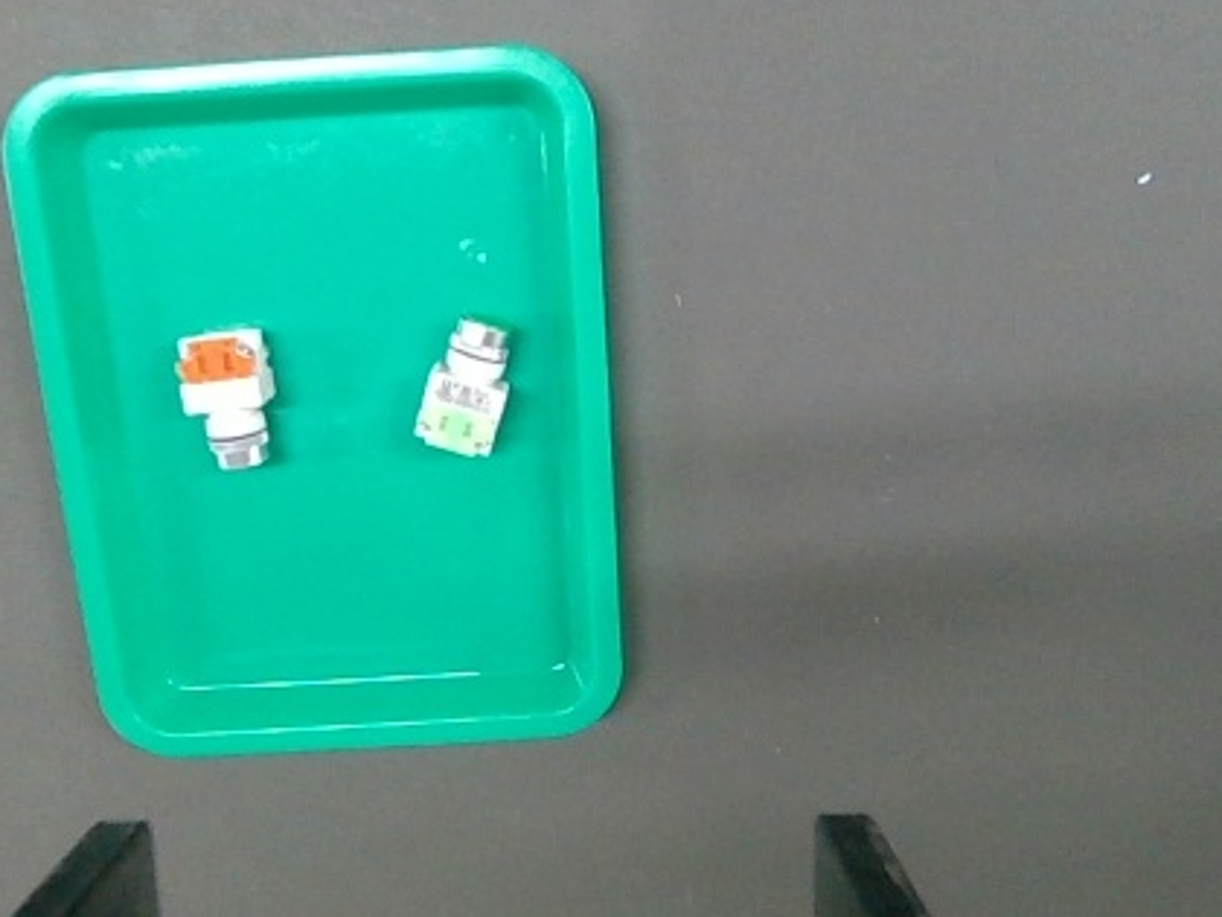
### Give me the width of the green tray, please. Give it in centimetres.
26.2 cm

